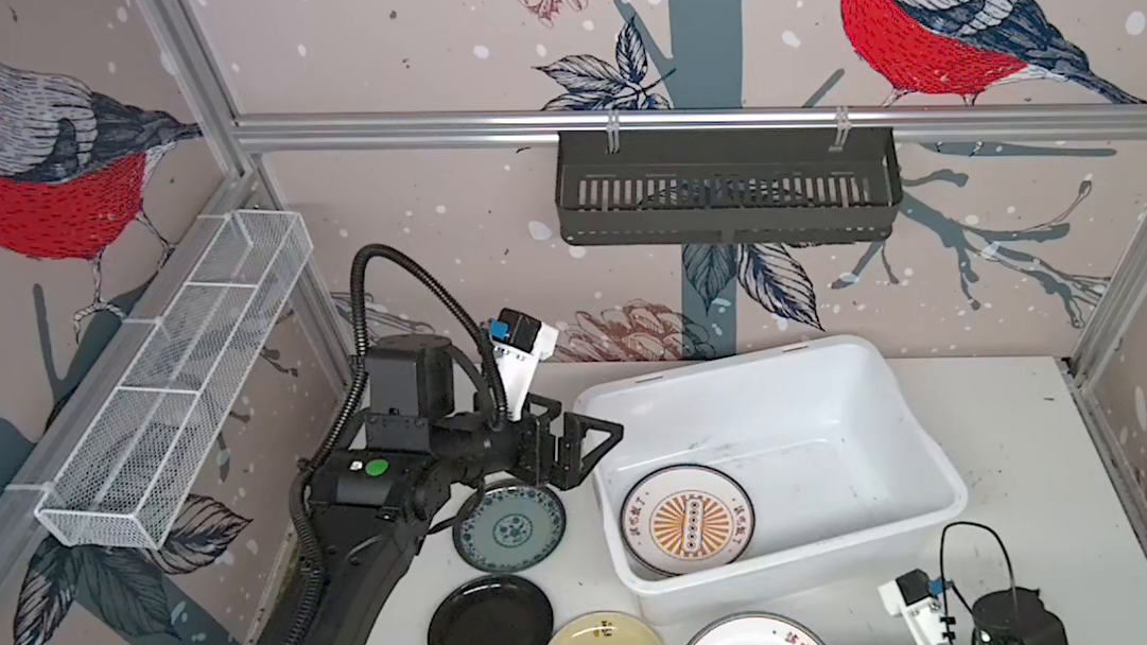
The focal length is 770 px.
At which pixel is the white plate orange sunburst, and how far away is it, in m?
(670, 556), 1.003 m
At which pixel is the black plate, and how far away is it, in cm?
(481, 630), 92.8 cm
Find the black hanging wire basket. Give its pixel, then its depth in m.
(838, 186), 0.954 m
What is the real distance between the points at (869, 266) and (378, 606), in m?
0.87
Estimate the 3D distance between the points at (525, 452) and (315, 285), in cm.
65.4
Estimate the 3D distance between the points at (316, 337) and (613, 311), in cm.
45.8
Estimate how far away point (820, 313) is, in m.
1.21
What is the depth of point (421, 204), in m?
1.06
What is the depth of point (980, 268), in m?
1.14
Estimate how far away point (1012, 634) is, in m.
0.62
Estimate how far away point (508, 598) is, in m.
0.95
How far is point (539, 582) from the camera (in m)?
1.00
